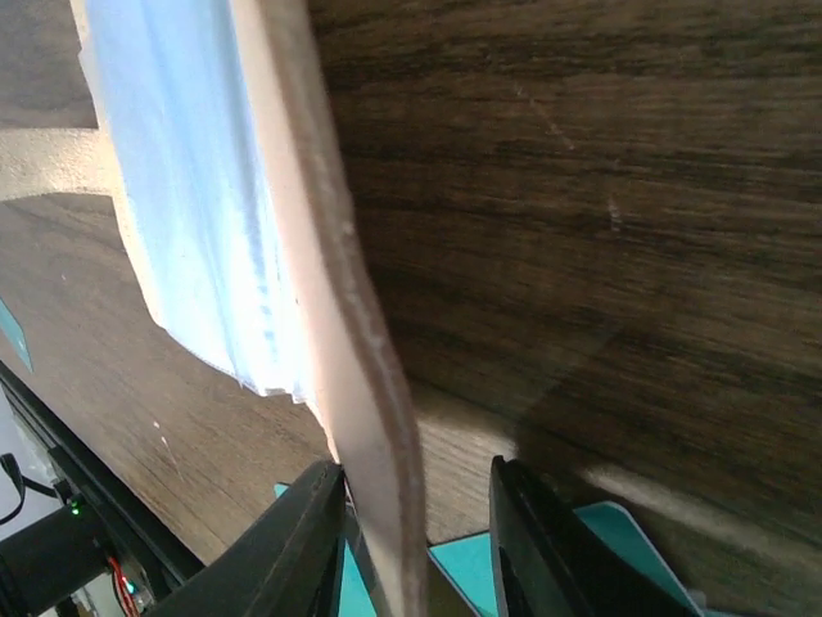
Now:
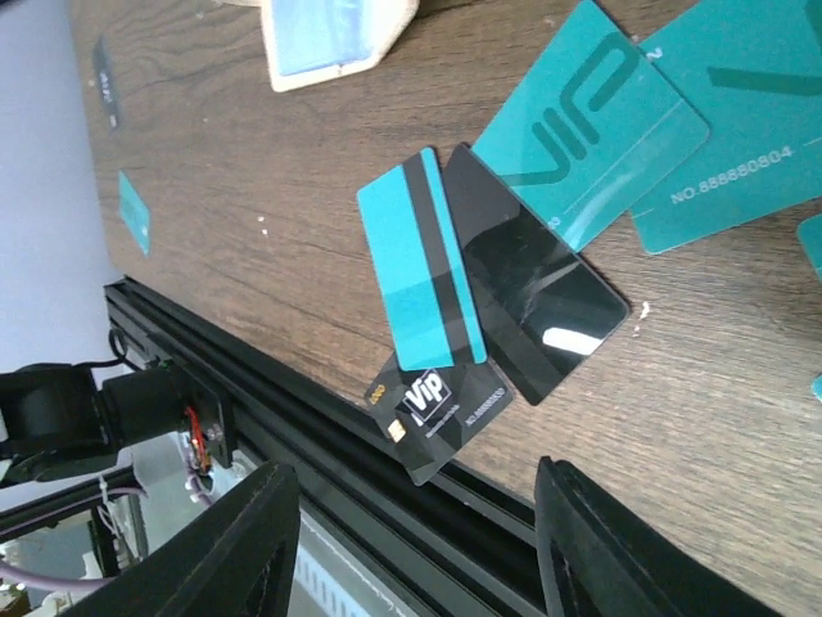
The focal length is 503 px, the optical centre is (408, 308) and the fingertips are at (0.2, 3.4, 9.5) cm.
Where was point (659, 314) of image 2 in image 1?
out of view
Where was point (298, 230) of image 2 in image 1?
[205, 467]
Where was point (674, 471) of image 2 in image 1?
out of view
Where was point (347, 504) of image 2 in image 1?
out of view
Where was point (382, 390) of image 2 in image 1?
out of view
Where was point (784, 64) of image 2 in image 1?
out of view
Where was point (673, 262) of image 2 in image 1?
out of view
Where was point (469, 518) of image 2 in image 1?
out of view
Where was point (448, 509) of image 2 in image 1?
out of view
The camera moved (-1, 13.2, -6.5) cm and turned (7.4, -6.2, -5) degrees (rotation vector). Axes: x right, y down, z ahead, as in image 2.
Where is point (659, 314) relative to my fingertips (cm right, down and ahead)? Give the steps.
Match in image 1: out of view, so can't triangulate
Depth by eye ≈ 14.2 cm
Right of the camera = (x - centre x) * depth / focal length = (659 - 408) * 14.2 / 503 = 7.1 cm
Down from the camera = (y - centre y) * depth / focal length = (314 - 308) * 14.2 / 503 = 0.2 cm
From the fingertips = (right, down, depth) - fingertips = (7.1, 0.2, 14.2) - (0.2, 3.4, 9.5) = (6.9, -3.2, 4.7) cm
Is that point where the fingertips would close? no
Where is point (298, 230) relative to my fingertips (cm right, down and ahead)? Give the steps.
Match in image 1: (205, 467)
Lens distortion: small
Without the rotation = (205, 467) rotated by (-7.4, 6.2, 5) degrees = (242, 517)
Shift in y = 517 - 230 = 287 px
Pixels from centre = 517 - 308 = 209 px
Depth = (focal length * move down - pixels from centre * move ahead) / shift = (503 * 13.2 - 209 * (-6.5)) / 287 = (6639.6 - (-1358.5)) / 287 = 7998.1 / 287 = 27.9 cm
Right of the camera = (x - centre x) * depth / focal length = (298 - 408) * 27.9 / 503 = -6.1 cm
Down from the camera = (y - centre y) * depth / focal length = (230 - 308) * 27.9 / 503 = -4.3 cm
From the fingertips = (right, down, depth) - fingertips = (-6.1, -4.3, 27.9) - (0.2, 3.4, 9.5) = (-6.3, -7.7, 18.4) cm
Is that point where the fingertips would close? no
